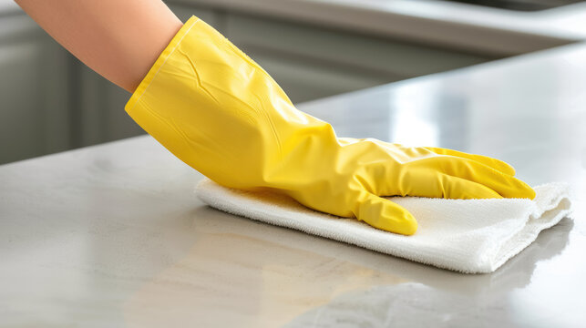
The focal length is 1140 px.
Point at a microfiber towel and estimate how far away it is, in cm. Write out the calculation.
Pixel: (436, 220)
Edges: (198, 195), (567, 214)
Apparent span = √((567 - 198)² + (214 - 195)²) = 369 px
Real span ≈ 25.4 cm
Depth = focal length × real span / apparent span = 1140 × 25.4 / 369 = 78.5 cm
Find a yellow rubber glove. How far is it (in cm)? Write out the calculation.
Pixel: (293, 139)
Edges: (139, 85), (533, 197)
Apparent span = √((533 - 139)² + (197 - 85)²) = 410 px
Real span ≈ 29.4 cm
Depth = focal length × real span / apparent span = 1140 × 29.4 / 410 = 81.7 cm
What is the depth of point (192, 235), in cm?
80.6
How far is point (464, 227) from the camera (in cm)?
77.6
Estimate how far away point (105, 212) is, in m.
0.847
